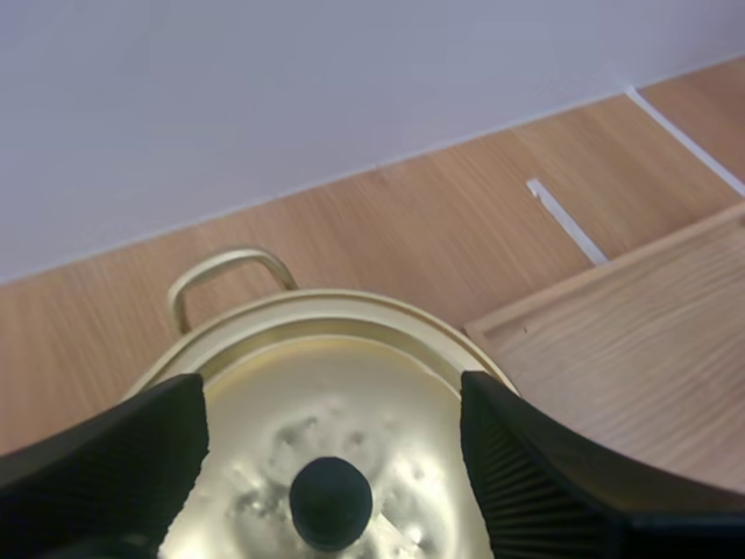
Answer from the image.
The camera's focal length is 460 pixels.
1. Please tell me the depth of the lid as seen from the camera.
186 millimeters
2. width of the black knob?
25 millimeters
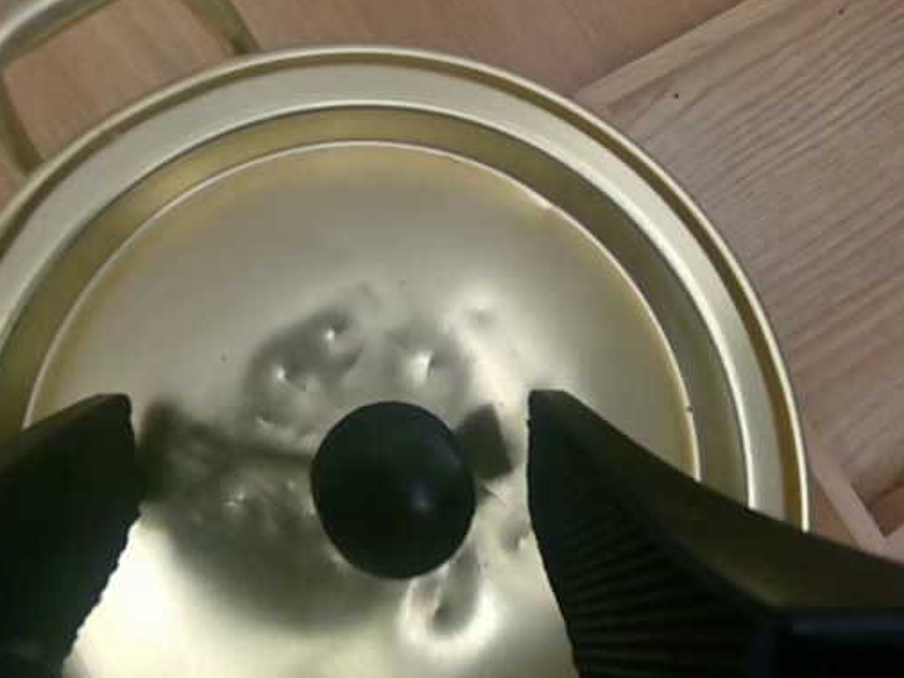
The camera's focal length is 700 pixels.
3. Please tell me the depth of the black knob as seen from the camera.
103 millimeters
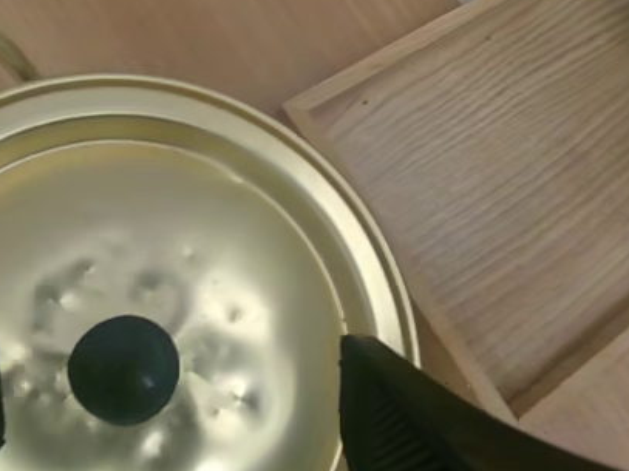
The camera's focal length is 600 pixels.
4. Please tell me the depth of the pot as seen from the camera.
174 millimeters
